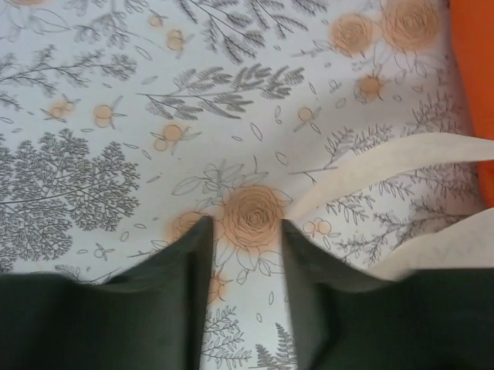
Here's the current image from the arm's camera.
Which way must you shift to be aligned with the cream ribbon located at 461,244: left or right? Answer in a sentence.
Horizontally, the cream ribbon located at 461,244 is offset from the gripper to the right.

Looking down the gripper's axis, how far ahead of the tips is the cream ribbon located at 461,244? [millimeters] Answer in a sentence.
The gripper's remaining advance to be level with the cream ribbon located at 461,244 is 16mm.

